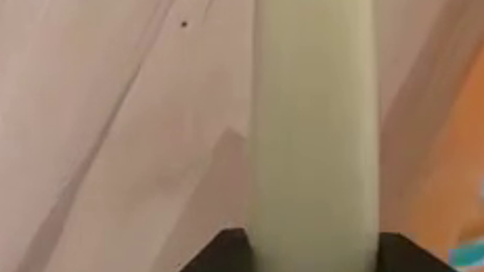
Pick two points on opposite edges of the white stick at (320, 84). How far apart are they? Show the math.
Physical size ≈ 1.7 cm
Edge pixels: (257, 83), (376, 85)
Apparent size = √((376 − 257)² + (85 − 83)²) = 119 px
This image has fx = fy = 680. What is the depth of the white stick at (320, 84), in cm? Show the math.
Distance from the camera = focal length × physical size ÷ apparent size = 680 × 1.7 ÷ 119 = 9.7 cm
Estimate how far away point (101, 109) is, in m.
0.308
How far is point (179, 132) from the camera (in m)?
0.312
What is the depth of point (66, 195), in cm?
31.0
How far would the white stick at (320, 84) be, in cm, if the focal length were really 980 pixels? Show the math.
Distance from the camera = focal length × physical size ÷ apparent size = 980 × 1.7 ÷ 119 = 14.0 cm
